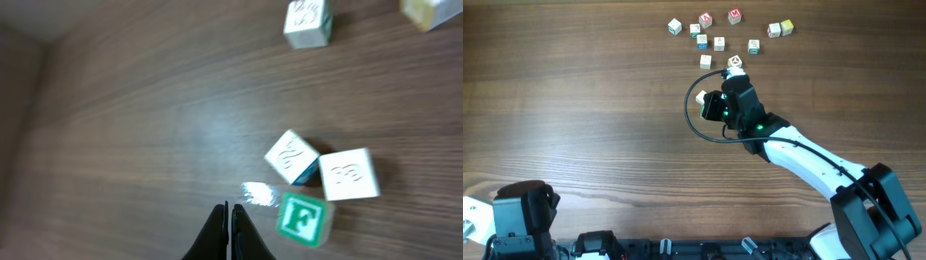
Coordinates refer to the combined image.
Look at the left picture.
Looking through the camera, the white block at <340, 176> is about 15.1 centimeters away.
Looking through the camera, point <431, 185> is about 14.8 centimeters away.
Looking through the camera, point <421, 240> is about 14.4 centimeters away.
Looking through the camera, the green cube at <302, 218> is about 15.8 centimeters away.
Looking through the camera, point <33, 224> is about 45.4 centimeters away.
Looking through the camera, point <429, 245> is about 14.2 centimeters away.
